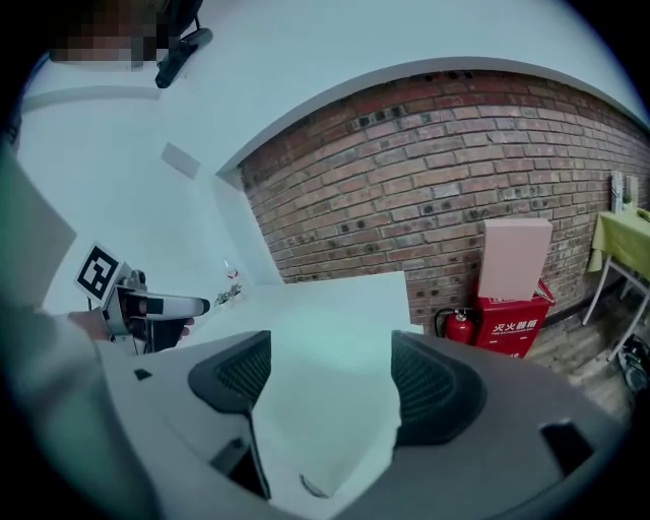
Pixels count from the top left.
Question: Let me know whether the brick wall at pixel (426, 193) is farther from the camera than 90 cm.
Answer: No

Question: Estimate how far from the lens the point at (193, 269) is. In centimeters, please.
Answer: Depth: 62.6 cm.

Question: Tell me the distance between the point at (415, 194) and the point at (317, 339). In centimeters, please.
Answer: Best guess: 62.2 cm.

